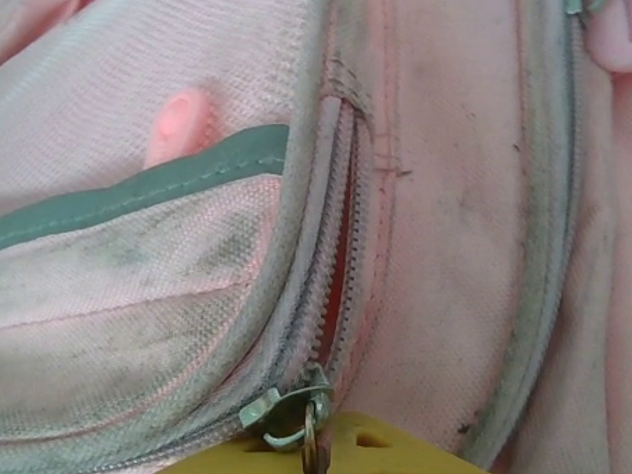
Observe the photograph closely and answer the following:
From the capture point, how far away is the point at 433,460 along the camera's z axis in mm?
74

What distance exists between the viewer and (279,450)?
0.078m

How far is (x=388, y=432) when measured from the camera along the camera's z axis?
0.084 meters

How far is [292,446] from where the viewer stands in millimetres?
77

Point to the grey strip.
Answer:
[87, 213]

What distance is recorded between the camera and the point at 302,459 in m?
0.075

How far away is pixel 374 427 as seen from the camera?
86 millimetres

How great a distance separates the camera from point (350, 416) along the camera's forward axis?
0.296 feet
